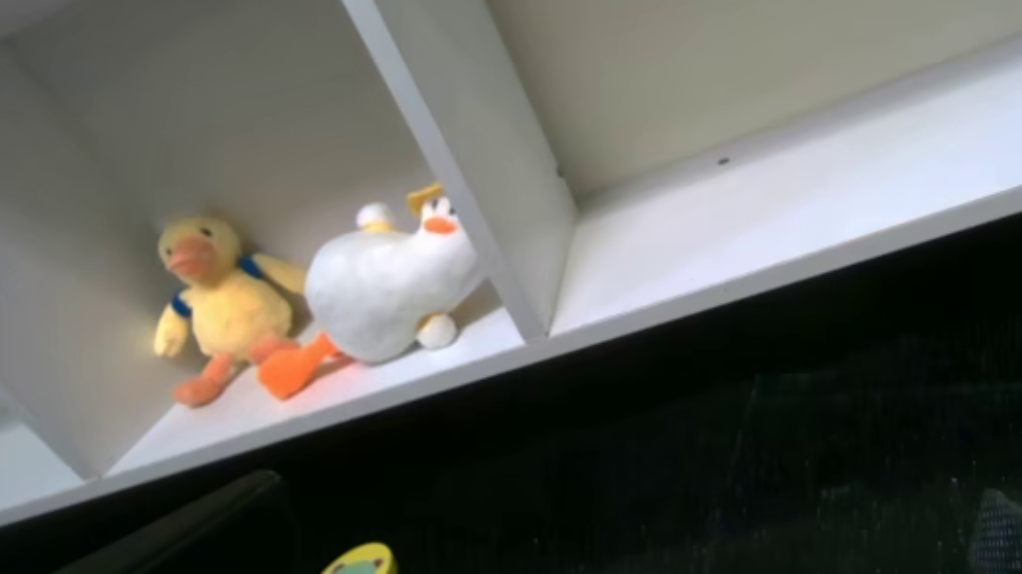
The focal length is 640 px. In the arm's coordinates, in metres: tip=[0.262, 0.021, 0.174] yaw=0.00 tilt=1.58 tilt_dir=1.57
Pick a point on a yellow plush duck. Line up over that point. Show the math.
Yellow plush duck: at (230, 300)
Where the gripper would land: below the picture
Offset right in the picture ≈ -0.296 m
Offset up in the picture ≈ 0.314 m
Picture right, in the arm's axes = (cos(yaw), sin(yaw)) = (cos(0.00), sin(0.00)) = (1.000, 0.000)
Picture up, in the arm's axes = (-sin(yaw), cos(yaw)) = (0.000, 1.000)
Move = offset right * picture right + offset up * picture up = -0.296 * (1.000, 0.000) + 0.314 * (0.000, 1.000) = (-0.296, 0.314) m
Goal = tip + move = (0.262, 0.021) + (-0.296, 0.314) = (-0.034, 0.335) m
Distance to move = sqrt((-0.296)^2 + 0.314^2) = 0.432 m
Lined up before the move (within 0.02 m)? 0.432 >= 0.02, so no
